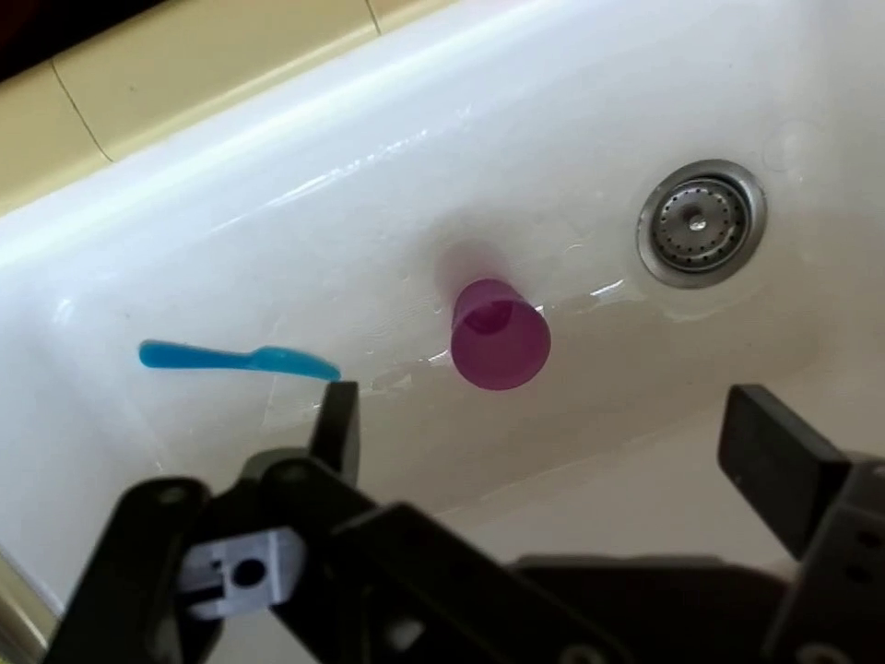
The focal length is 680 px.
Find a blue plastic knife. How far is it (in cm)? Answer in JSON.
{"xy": [238, 357], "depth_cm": 59.6}
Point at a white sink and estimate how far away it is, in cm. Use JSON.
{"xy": [874, 203], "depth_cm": 53.8}
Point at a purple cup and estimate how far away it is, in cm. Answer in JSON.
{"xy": [501, 340], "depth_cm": 57.9}
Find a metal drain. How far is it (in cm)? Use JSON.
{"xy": [697, 223], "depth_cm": 58.6}
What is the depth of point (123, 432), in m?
0.605
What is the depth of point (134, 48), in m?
0.328
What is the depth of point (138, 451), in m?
0.614
